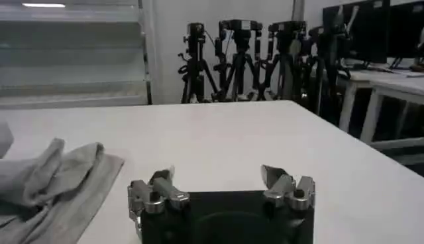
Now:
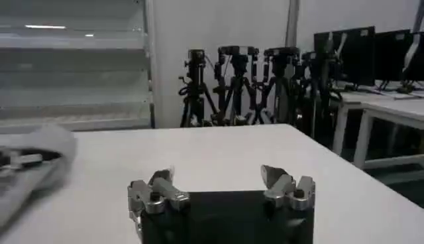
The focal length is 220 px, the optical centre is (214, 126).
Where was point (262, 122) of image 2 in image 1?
[265, 100]
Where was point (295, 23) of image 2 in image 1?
out of view
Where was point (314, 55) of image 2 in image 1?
[322, 30]
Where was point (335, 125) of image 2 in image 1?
[342, 104]
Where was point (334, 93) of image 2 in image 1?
[342, 71]
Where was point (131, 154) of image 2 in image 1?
[122, 131]
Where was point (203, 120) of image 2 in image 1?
[203, 99]
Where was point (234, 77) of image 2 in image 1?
[236, 54]
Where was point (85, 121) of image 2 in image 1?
[80, 99]
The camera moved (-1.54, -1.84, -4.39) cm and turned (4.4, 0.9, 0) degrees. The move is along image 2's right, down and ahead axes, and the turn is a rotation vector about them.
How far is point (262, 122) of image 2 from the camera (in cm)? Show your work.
Match in image 1: (265, 100)
Lens distortion: small
Without the rotation = (265, 100) rotated by (-4.4, -0.9, 0) degrees = (261, 117)
Parallax in y = 117 - 122 = -5 px, too small to triangulate
Depth by eye ≈ 141.0 cm
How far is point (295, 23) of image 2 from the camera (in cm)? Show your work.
Match in image 1: out of view, so can't triangulate
Depth by eye ≈ 173.4 cm
